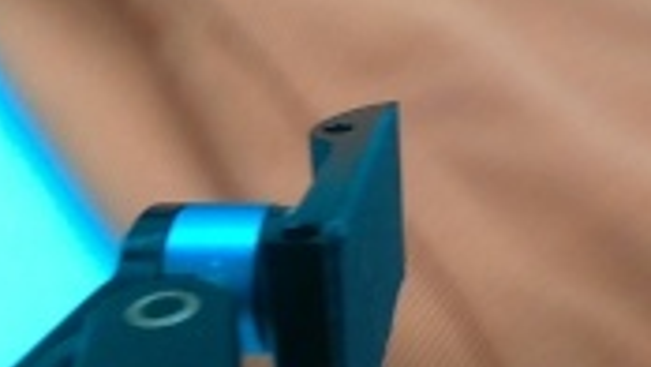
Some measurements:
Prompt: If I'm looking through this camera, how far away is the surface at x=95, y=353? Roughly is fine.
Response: 69 millimetres

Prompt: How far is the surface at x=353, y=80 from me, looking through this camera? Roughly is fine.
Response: 173 millimetres

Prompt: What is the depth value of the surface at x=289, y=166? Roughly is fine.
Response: 161 millimetres

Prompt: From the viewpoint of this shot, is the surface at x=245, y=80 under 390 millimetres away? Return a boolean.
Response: true

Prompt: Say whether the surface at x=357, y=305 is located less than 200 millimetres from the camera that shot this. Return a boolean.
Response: true

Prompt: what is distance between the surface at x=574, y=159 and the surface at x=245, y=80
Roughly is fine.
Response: 69 millimetres

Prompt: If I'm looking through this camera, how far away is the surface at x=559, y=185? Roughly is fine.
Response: 159 millimetres

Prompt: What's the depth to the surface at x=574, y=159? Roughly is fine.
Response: 161 millimetres

